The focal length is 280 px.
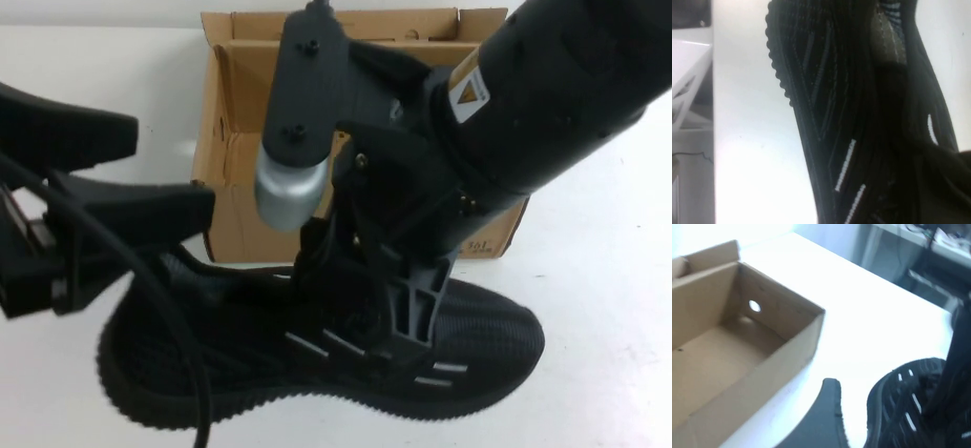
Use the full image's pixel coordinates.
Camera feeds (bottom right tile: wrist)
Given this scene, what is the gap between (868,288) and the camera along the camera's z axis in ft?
2.733

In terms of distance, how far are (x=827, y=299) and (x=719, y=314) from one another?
0.283 m

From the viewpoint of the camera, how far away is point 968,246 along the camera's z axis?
1.308 metres

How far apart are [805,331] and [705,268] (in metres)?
0.338

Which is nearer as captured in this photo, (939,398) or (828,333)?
(939,398)

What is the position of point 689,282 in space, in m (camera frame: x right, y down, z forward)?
(-0.225, -0.103, 0.494)

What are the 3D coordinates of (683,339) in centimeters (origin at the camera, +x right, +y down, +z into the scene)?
(-26.2, -0.4, 54.9)

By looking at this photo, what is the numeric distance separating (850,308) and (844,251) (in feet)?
2.551

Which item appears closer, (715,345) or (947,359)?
(947,359)

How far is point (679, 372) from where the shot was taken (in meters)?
0.509

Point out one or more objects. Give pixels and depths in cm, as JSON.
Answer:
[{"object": "empty box", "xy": [732, 349], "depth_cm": 56.9}]

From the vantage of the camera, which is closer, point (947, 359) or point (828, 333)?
point (947, 359)

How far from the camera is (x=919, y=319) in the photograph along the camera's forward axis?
762 millimetres

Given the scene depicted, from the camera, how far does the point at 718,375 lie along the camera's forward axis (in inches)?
20.44

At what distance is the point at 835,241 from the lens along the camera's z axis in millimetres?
1299

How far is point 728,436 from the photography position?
437 mm

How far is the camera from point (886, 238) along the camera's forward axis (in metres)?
1.516
